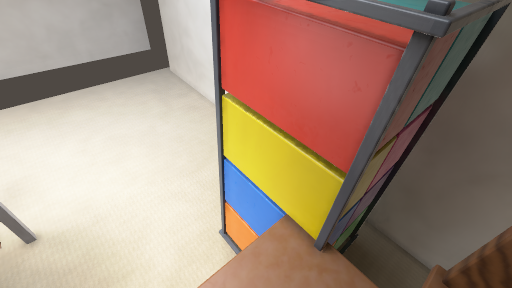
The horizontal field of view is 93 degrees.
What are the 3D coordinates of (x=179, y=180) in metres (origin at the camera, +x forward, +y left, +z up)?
(1.962, 0.614, -0.293)

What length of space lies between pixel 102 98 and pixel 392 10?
309.8cm

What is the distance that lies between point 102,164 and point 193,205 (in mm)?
898

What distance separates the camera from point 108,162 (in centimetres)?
205.5

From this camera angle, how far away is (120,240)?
1.568m

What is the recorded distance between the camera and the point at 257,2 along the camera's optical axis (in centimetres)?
59.9

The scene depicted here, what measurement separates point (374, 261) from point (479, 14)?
1.560 metres

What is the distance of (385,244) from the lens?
1667 mm

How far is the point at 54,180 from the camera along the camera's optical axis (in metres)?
1.882

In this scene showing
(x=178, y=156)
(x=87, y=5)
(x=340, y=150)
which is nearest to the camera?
(x=340, y=150)

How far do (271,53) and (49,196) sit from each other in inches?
79.29

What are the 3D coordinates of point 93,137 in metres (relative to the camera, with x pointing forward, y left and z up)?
(2.272, 1.512, 0.060)

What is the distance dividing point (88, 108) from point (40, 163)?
0.810 m

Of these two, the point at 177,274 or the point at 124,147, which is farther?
the point at 124,147

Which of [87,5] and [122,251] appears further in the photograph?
[87,5]

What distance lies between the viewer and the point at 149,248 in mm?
1542

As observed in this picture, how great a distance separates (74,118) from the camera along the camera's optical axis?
246.3 cm

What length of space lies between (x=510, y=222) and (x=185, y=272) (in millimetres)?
1678

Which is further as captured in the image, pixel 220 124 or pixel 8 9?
pixel 8 9

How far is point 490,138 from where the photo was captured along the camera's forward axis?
1.062 metres

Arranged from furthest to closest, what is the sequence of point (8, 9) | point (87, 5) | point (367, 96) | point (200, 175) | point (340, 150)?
point (87, 5) → point (8, 9) → point (200, 175) → point (340, 150) → point (367, 96)

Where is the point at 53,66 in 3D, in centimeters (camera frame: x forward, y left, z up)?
(318.5, 264.1, 101.1)

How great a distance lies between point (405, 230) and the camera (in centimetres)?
158.0
